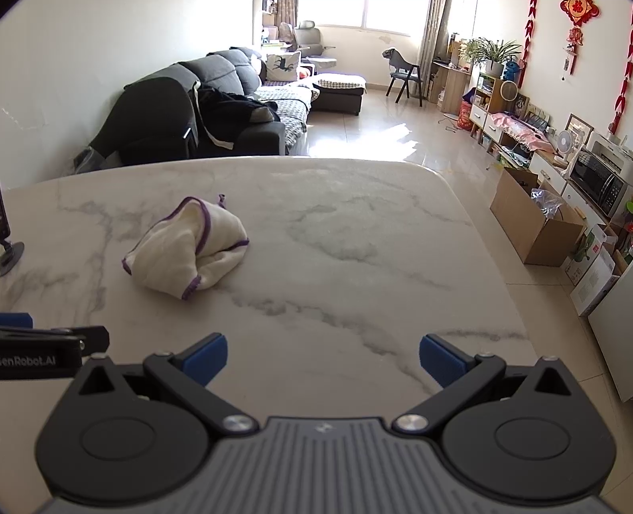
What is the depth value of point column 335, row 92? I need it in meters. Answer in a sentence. I'd say 2.80 m.
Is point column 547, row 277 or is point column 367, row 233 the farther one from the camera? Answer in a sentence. Point column 547, row 277 is more distant.
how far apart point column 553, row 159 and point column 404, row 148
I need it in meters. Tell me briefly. Close to 1.31 m.
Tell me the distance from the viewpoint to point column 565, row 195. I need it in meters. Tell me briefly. 1.45 m, roughly.
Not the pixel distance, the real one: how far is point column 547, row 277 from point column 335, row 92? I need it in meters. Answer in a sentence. I get 2.62 m.
